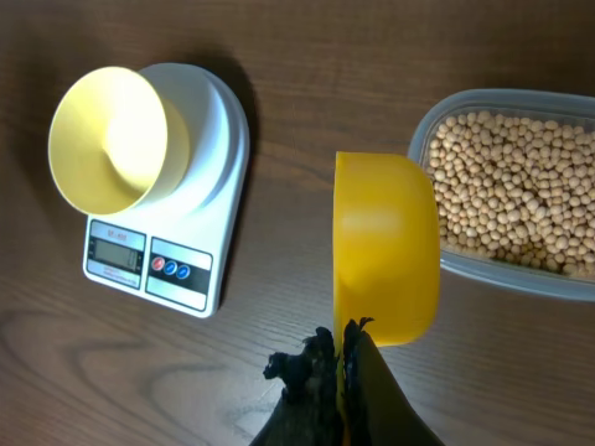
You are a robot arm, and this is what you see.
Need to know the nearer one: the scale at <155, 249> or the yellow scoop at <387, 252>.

the yellow scoop

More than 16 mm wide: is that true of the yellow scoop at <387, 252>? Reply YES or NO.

YES

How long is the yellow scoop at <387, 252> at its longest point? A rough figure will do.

5 cm

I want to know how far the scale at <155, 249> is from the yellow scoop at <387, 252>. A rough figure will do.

32 cm

